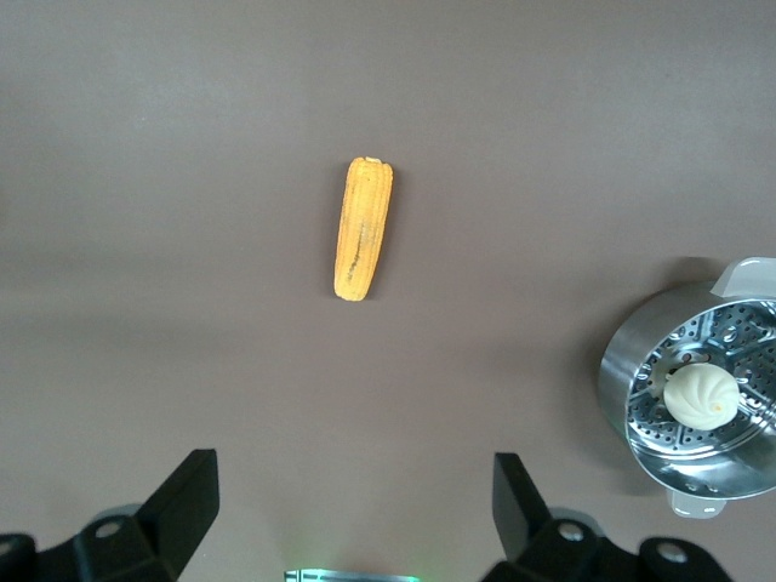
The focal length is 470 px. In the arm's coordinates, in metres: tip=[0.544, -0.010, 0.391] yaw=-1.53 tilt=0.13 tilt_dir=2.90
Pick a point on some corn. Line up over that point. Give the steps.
Corn: pixel (364, 227)
Going straight down, the gripper lands at: (390, 264)
Offset right in the image ~ -0.025 m
Offset up in the image ~ 0.047 m
Image right, in the arm's axes = (cos(yaw), sin(yaw)) = (cos(-1.53), sin(-1.53)) = (0.041, -0.999)
Image up, in the arm's axes = (-sin(yaw), cos(yaw)) = (0.999, 0.041)
Move = offset right * image right + offset up * image up = -0.025 * (0.041, -0.999) + 0.047 * (0.999, 0.041) = (0.046, 0.027) m
New position = tip + move = (0.544, -0.010) + (0.046, 0.027) = (0.590, 0.017) m
Length of the move = sqrt(0.046**2 + 0.027**2) = 0.053 m
Lined up before the move (within 0.02 m)? 0.053 >= 0.02, so no
